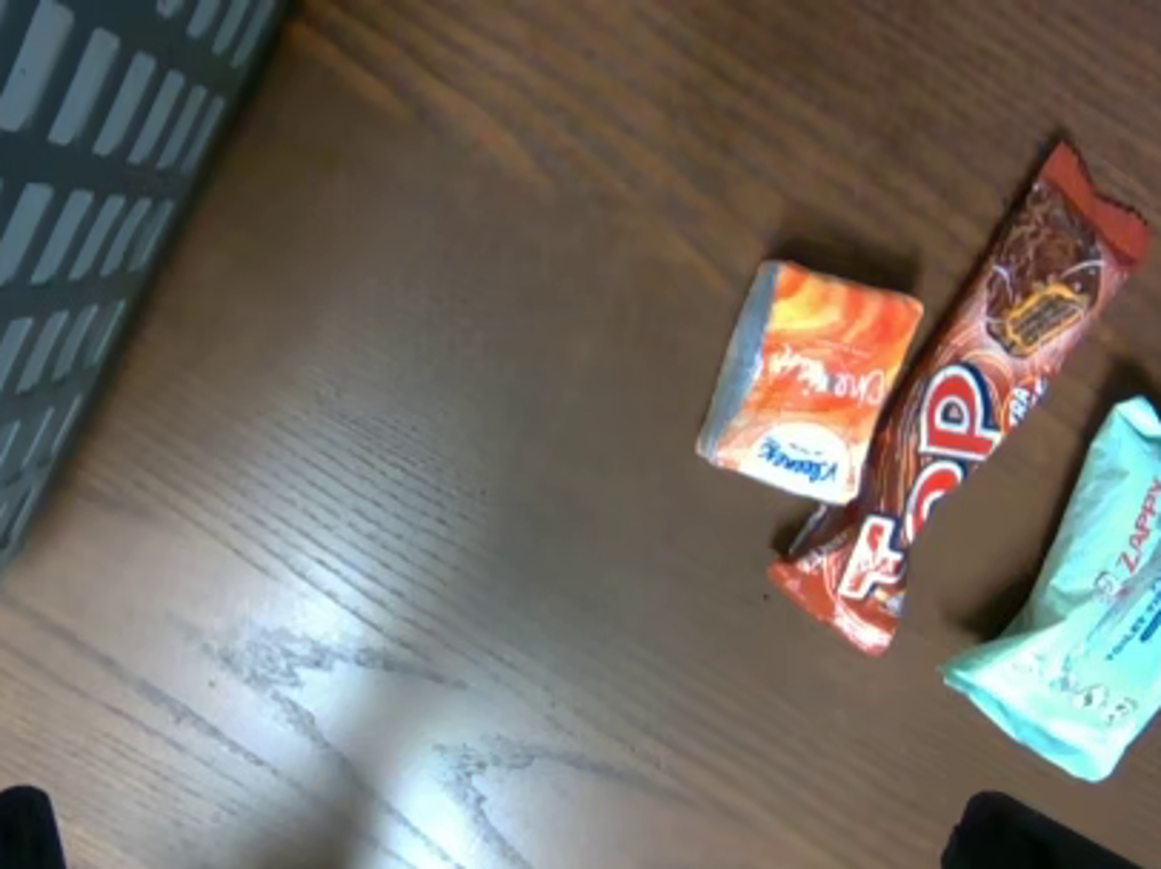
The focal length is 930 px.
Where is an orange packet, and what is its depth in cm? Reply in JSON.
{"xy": [822, 338], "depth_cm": 30.9}
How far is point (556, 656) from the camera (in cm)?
37.5
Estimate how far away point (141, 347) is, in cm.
35.9
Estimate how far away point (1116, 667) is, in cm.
32.5
